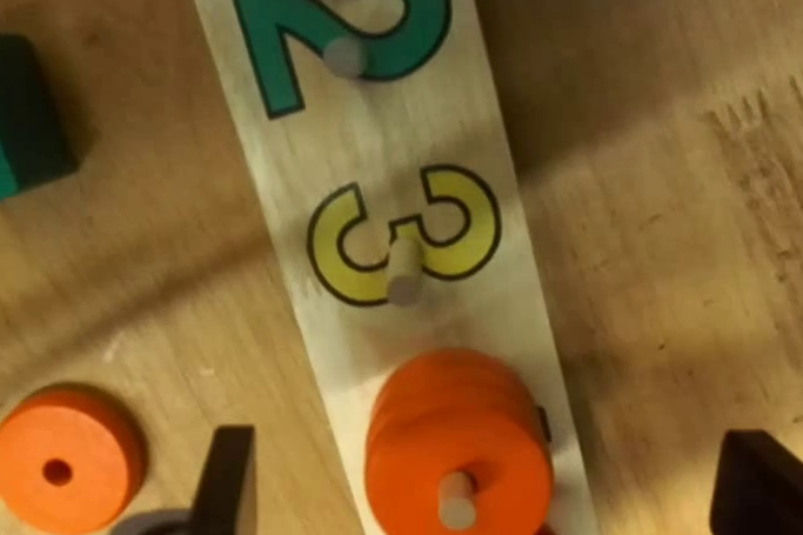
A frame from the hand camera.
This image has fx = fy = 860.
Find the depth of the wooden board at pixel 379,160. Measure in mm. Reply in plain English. The depth of the wooden board at pixel 379,160 is 179 millimeters.
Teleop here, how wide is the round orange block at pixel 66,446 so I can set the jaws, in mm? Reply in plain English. The round orange block at pixel 66,446 is approximately 36 millimeters in width.
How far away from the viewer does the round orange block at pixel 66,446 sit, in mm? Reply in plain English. The camera depth at the round orange block at pixel 66,446 is 208 millimeters.
